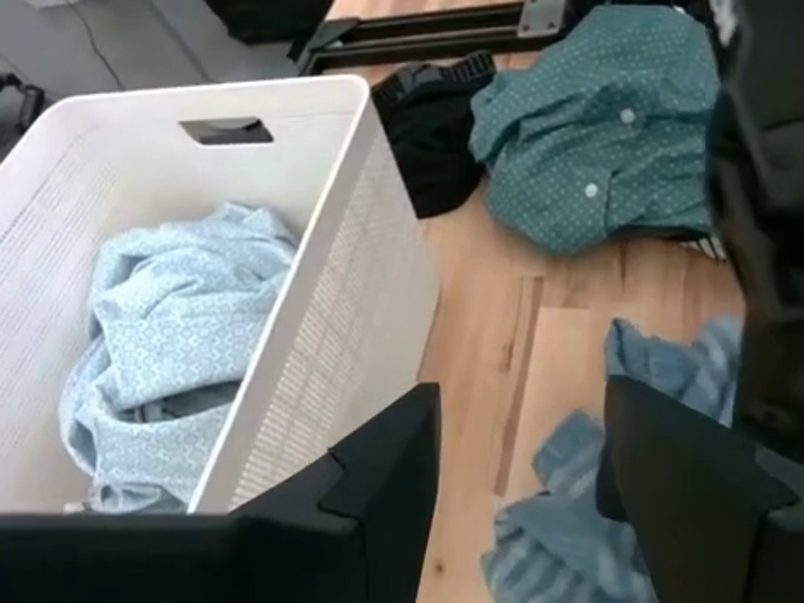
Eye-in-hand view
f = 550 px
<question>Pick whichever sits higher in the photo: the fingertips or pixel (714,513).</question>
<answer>the fingertips</answer>
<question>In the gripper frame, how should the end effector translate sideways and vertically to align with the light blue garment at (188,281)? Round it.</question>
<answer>left: 22 centimeters, down: 6 centimeters</answer>
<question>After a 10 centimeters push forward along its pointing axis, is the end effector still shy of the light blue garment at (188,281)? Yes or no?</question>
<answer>yes</answer>
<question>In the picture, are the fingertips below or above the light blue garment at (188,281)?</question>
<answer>below</answer>
